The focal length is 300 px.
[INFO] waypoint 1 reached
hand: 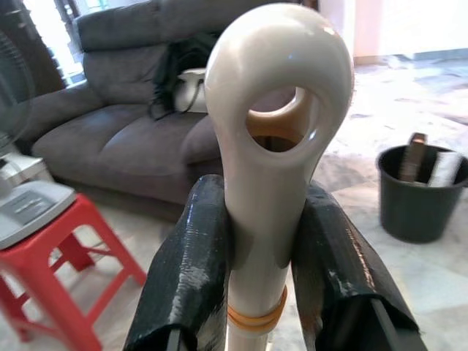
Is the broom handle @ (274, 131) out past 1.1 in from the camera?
yes

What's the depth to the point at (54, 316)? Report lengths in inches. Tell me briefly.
The point at (54, 316) sits about 31.2 in away.

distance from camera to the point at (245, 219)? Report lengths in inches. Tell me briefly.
Looks like 2.9 in.

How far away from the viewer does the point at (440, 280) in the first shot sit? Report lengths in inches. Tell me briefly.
34.1 in from the camera.

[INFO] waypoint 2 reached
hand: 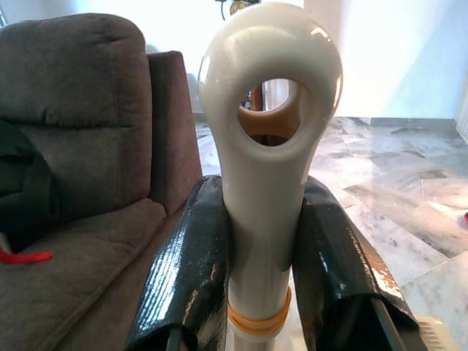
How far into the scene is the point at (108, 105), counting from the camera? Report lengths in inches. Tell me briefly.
I'd say 23.3 in.

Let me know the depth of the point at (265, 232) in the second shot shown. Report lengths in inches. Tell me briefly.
It's 2.9 in away.

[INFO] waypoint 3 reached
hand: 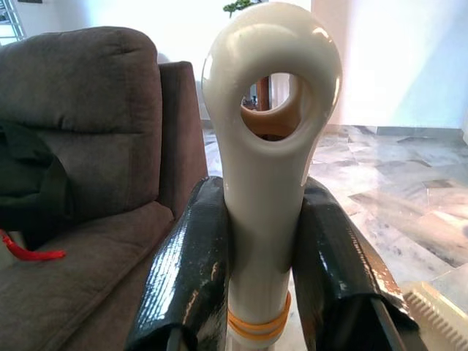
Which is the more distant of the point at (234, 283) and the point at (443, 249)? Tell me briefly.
The point at (443, 249) is the more distant one.

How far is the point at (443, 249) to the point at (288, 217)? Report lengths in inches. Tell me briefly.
roughly 55.2 in

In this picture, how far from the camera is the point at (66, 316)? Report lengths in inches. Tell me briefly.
Maybe 17.9 in.

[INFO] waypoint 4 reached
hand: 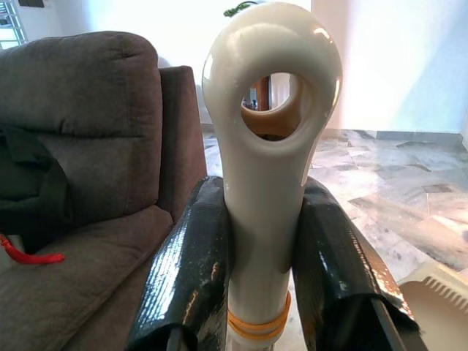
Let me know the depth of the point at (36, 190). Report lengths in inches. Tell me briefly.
Close to 21.7 in.

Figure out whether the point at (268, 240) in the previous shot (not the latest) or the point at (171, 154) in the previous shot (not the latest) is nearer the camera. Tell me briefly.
The point at (268, 240) in the previous shot (not the latest) is closer.

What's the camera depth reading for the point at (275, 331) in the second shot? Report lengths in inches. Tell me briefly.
I'd say 4.0 in.

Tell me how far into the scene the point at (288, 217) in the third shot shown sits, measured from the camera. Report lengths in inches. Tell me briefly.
2.9 in or so.

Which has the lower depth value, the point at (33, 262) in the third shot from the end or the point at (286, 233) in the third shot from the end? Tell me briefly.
The point at (286, 233) in the third shot from the end is in front.

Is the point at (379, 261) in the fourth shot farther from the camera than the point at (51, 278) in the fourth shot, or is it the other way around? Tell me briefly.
The farther one is the point at (51, 278) in the fourth shot.

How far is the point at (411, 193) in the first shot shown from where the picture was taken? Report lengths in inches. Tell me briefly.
I'd say 34.4 in.

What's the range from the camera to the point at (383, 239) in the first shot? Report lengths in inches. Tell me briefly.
Roughly 40.5 in.

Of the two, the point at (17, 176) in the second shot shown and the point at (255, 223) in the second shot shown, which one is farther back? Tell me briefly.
The point at (17, 176) in the second shot shown is farther.

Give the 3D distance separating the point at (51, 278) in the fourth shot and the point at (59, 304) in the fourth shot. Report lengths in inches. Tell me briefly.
approx 2.1 in

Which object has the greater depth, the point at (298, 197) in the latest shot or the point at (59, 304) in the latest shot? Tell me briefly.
I'd go with the point at (59, 304) in the latest shot.

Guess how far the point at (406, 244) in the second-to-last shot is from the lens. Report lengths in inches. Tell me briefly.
I'd say 48.2 in.

